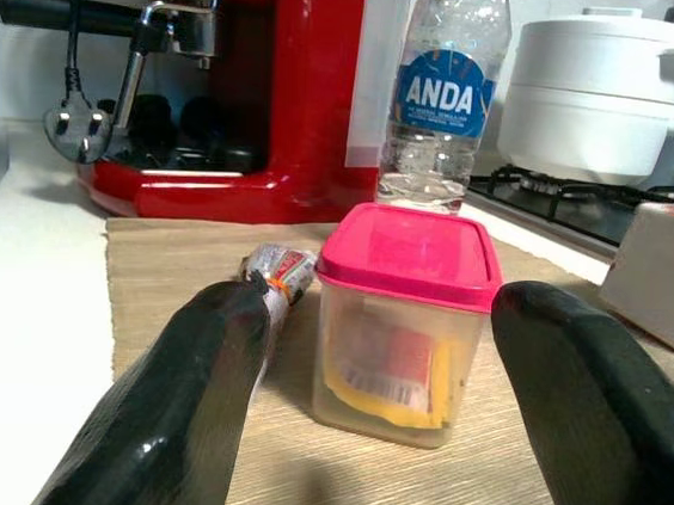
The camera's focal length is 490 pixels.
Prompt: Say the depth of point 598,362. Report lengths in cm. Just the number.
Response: 6.6

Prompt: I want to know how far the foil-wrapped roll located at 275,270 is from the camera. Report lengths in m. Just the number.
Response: 0.251

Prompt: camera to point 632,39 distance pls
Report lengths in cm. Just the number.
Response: 49.6

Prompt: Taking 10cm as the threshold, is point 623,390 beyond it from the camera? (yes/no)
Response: No

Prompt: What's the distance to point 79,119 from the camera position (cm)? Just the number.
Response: 36.1

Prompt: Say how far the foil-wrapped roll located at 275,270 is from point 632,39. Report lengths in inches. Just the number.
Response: 18.8

